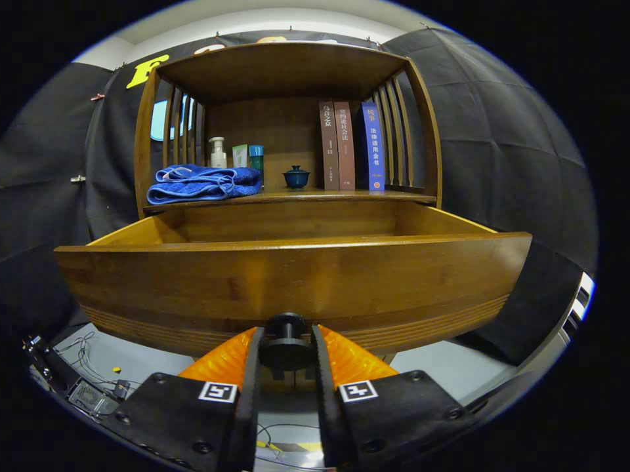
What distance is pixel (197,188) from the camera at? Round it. Relative to the camera, pixel (197,188) sits at a depth of 29 cm.
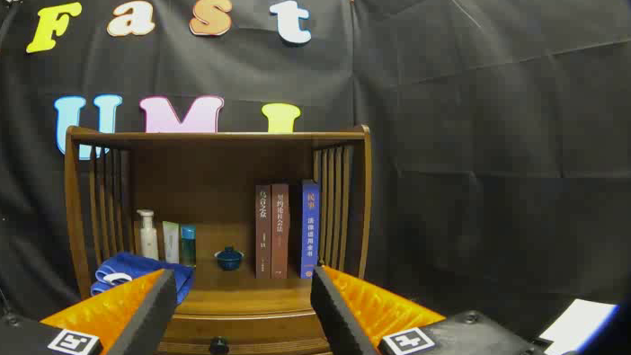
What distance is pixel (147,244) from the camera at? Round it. Relative to the camera, pixel (147,244) sits at a depth of 63 cm.
